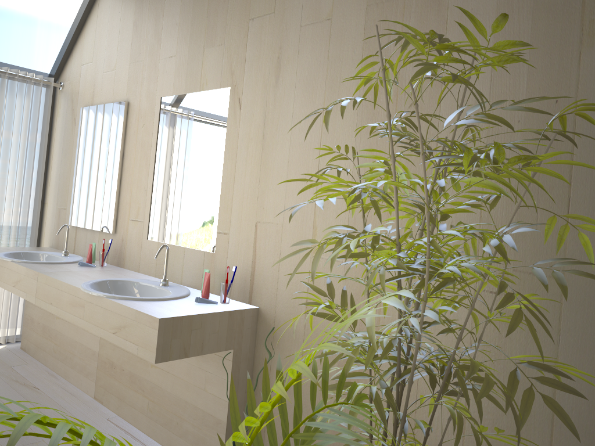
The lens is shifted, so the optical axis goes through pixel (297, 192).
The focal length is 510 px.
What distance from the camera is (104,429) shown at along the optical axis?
2.71 metres

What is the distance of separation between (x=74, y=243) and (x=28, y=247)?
0.46m

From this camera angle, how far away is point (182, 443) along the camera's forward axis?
248cm

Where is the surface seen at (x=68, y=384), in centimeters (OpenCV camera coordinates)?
(-146, 123, 329)

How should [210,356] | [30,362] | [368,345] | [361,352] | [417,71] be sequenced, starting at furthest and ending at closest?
[30,362], [210,356], [368,345], [361,352], [417,71]

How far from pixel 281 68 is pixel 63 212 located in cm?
237

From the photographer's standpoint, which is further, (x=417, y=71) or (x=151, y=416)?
(x=151, y=416)

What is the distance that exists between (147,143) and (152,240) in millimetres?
602

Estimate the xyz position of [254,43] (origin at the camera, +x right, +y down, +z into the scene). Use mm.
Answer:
(-216, -744, 2570)

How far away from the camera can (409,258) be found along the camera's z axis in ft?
3.79

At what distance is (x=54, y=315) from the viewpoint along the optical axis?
140 inches

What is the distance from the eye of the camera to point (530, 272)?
1592mm

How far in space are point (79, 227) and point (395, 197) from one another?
3.08 meters

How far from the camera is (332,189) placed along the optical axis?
1516 millimetres

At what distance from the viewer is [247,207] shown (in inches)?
98.4

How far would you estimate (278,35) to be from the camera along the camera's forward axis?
2453 millimetres

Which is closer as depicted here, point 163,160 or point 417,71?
point 417,71

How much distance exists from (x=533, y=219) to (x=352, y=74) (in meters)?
0.93

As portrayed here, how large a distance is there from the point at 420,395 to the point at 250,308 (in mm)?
1058

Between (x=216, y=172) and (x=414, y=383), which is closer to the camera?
(x=414, y=383)

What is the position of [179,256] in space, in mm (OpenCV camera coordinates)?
(-655, 356, 2847)

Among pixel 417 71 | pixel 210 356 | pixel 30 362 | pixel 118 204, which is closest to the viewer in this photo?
pixel 417 71

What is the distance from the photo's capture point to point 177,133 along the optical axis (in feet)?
9.73
